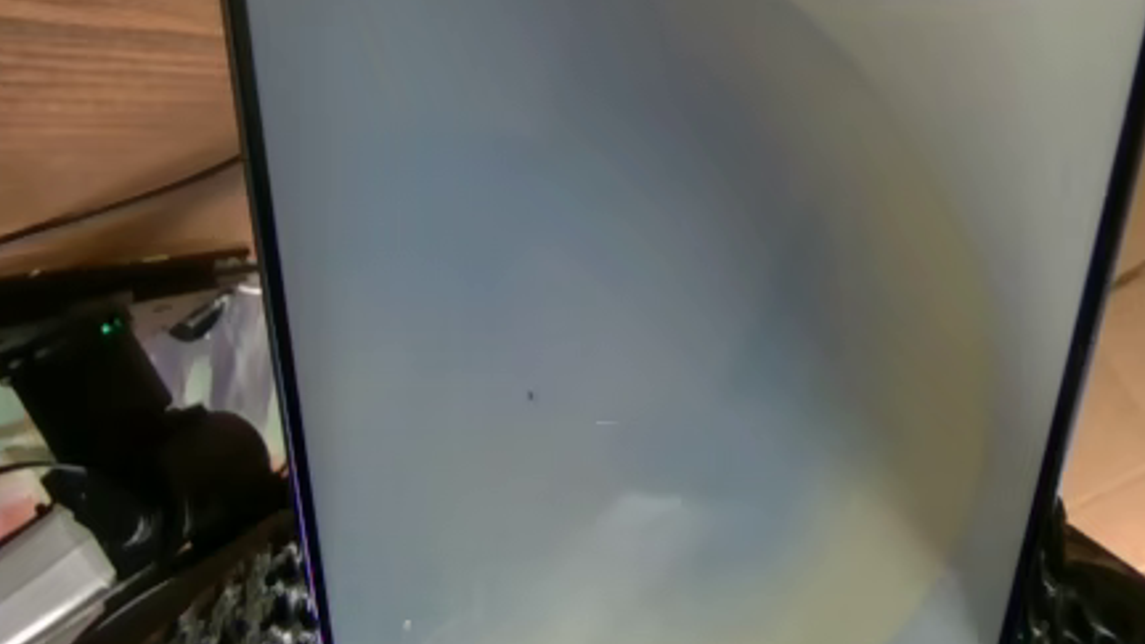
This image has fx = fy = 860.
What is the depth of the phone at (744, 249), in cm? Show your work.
Actual size ≈ 7.7 cm
Edges: (258, 249), (1114, 249)
Apparent size = 1114 - 258 = 856 px
Distance from the camera = focal length × actual size / apparent size = 860 × 7.7 / 856 = 7.7 cm
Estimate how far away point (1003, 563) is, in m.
0.087
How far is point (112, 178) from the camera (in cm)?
40.6
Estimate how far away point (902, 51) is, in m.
0.071
